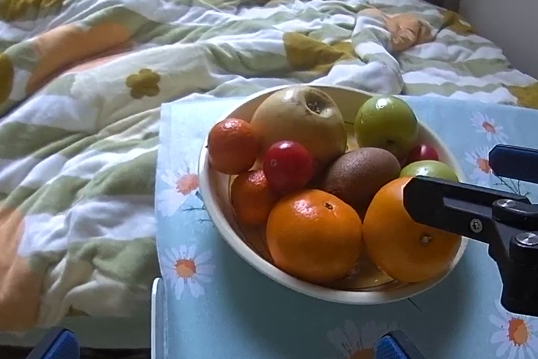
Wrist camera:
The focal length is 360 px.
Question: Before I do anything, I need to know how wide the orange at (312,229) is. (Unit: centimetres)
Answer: roughly 5.6 cm

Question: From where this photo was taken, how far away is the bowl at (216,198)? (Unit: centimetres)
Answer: roughly 22.6 cm

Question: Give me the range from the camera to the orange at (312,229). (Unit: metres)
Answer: roughly 0.185 m

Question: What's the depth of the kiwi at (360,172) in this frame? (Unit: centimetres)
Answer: roughly 21.0 cm

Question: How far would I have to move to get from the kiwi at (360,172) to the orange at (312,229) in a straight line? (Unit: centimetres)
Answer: roughly 5.8 cm

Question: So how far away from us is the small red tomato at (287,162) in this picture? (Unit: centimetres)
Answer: roughly 20.3 cm

